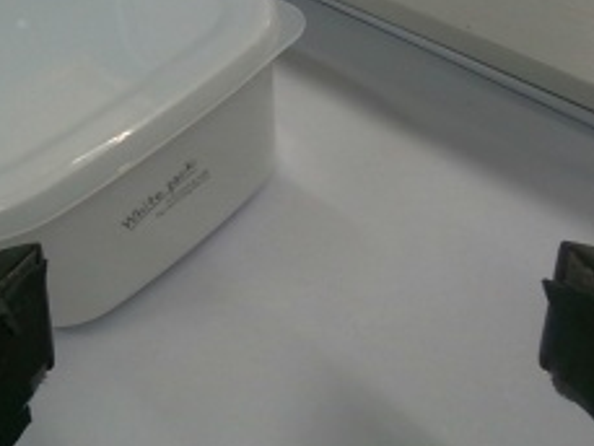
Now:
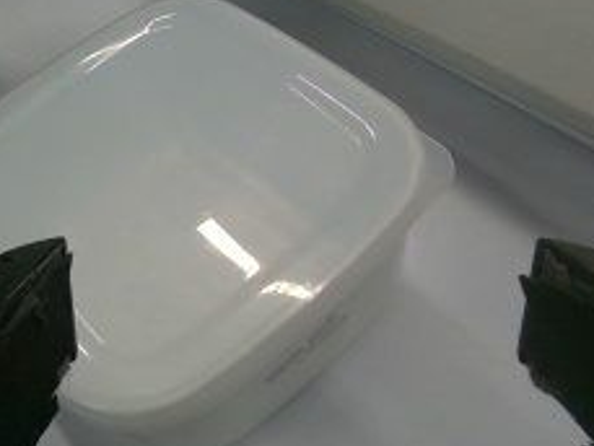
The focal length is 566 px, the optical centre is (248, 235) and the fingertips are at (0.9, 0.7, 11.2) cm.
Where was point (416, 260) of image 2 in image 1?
[290, 151]
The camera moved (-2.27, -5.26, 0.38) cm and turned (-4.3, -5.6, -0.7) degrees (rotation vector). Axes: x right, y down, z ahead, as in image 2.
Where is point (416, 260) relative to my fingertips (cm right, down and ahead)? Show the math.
In image 1: (290, 151)
Lens distortion: small
With the camera's turn undone = (290, 151) rotated by (4.3, 5.6, 0.7) degrees = (349, 107)
Disparity in y = 107 − 260 = -153 px
Pixels from centre = 107 − 235 = -128 px
Depth = (focal length × move down − pixels from centre × move ahead) / disparity = (566 × (-5.26) − (-128) × 0.38) / (-153) = (-2977.16 − (-48.64)) / (-153) = -2928.52 / (-153) = 19.1 cm
Right of the camera = (x − centre x) × depth / focal length = (416 − 248) × 19.1 / 566 = 5.7 cm
Down from the camera = (y − centre y) × depth / focal length = (260 − 235) × 19.1 / 566 = 0.8 cm
From the fingertips = (right, down, depth) − fingertips = (5.7, 0.8, 19.1) − (0.9, 0.7, 11.2) = (4.8, 0.1, 7.9) cm
Between the fingers? no
